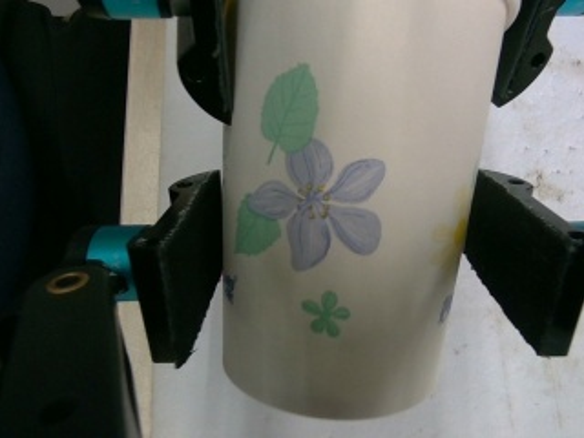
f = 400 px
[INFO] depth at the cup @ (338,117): 2.3in
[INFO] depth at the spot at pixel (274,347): 3.0in
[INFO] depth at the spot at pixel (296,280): 2.8in
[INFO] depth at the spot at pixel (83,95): 10.9in
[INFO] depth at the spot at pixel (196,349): 5.9in
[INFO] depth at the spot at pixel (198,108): 6.7in
